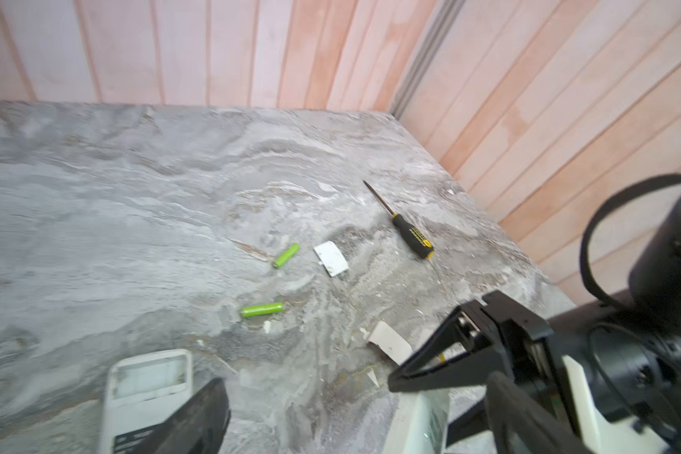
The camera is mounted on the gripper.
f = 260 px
The along-axis distance from the fingertips to the white cover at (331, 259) works out to 10 inches.
From the fingertips, the distance to the lime green battery comes to 8 inches.
From the end effector fingertips to the screwdriver it is 15 inches.
With the gripper as reference, the white cover sits to the left.
